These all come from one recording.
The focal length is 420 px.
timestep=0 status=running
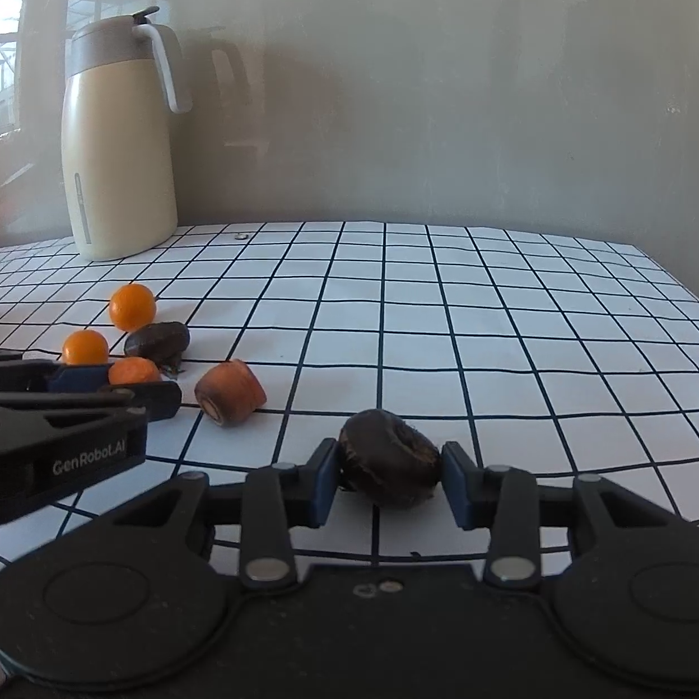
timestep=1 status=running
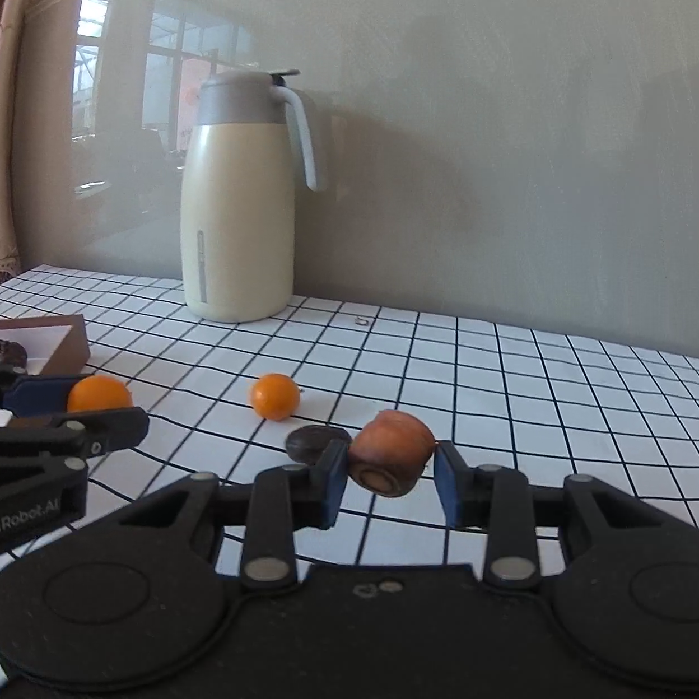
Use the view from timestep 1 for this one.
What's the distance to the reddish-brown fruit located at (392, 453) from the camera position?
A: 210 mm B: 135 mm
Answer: B
